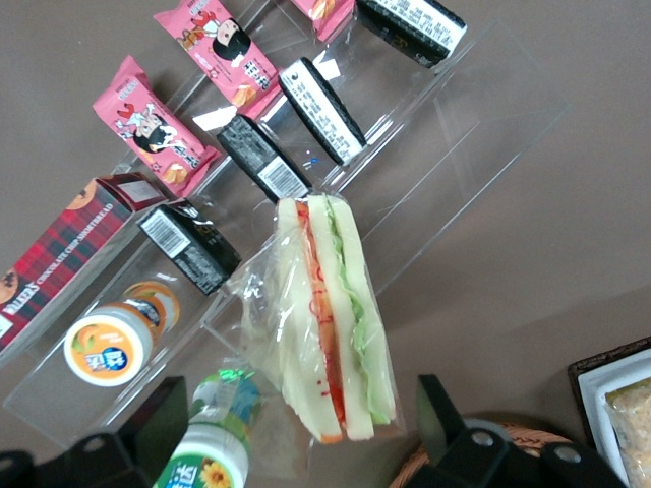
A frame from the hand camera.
**To set a cup down right next to the red tartan box near (109, 203), which side of the image should it go on, left or right?
1. left 2. right**
1. left

**After spinning the image a half circle, would the red tartan box near (109, 203) lie left or right of centre?
1. left 2. right**
2. right

